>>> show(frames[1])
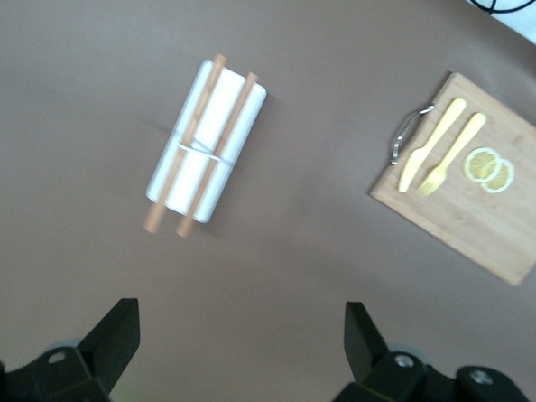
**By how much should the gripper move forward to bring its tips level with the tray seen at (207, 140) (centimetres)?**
40.2 cm

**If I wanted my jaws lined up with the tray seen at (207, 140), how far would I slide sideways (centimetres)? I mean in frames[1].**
left: 8.2 cm

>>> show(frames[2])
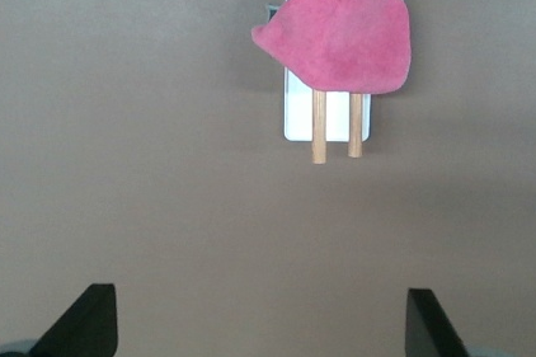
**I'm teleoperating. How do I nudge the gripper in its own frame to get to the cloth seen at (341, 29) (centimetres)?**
right: 5.5 cm / up: 13.1 cm / forward: 32.3 cm

